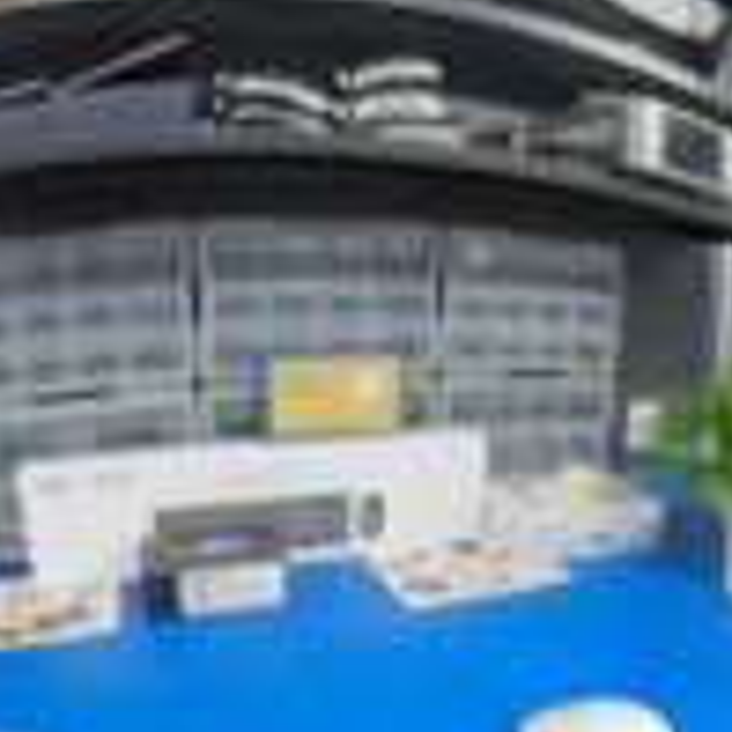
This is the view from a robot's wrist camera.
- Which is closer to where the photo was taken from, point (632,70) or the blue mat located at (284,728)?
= blue mat located at (284,728)
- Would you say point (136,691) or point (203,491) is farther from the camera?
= point (203,491)
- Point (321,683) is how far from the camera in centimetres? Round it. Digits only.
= 48
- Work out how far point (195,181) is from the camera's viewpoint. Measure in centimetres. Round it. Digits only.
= 82
